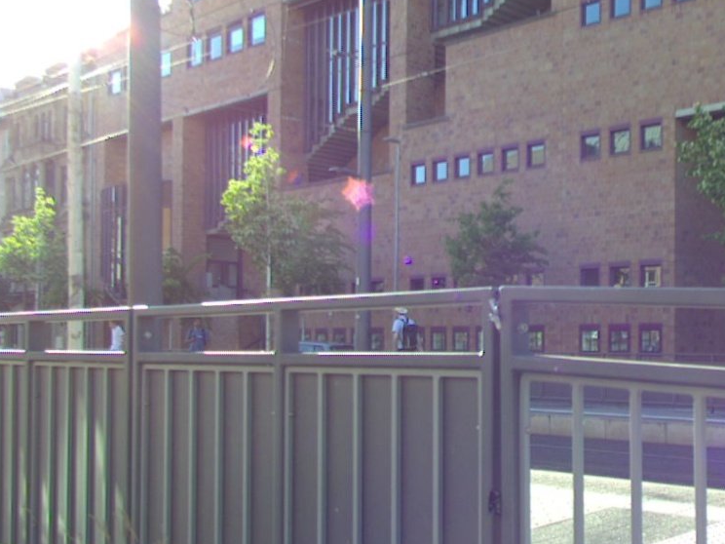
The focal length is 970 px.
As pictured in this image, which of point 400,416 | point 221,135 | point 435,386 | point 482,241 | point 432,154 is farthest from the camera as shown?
point 221,135

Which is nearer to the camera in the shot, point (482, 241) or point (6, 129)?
point (482, 241)

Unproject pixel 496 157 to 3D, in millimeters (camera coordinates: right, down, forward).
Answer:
(4952, -4053, 35332)

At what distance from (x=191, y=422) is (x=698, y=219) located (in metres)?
18.9

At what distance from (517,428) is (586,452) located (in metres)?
2.36

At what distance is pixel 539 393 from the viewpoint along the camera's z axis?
17.7m

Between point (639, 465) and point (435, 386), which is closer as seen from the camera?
point (639, 465)

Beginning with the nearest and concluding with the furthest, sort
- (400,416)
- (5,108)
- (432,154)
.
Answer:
1. (400,416)
2. (432,154)
3. (5,108)

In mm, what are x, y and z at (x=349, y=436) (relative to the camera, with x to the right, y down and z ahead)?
(-169, 2433, 14897)

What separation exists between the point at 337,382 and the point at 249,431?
5.81 m

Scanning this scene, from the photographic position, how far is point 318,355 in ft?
7.00

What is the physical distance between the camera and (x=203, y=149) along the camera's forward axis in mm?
52919

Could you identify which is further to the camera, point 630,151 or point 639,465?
point 630,151

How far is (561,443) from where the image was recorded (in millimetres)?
13443

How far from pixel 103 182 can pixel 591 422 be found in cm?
4899

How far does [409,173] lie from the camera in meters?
38.9

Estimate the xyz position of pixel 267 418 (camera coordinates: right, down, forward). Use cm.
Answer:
(-178, 277, 1920)

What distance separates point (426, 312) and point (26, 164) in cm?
3516

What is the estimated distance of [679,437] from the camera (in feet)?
40.4

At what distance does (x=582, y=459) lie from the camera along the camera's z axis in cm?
1131

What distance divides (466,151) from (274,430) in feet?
72.5

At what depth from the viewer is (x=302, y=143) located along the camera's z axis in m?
46.5

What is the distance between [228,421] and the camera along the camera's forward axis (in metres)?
18.0
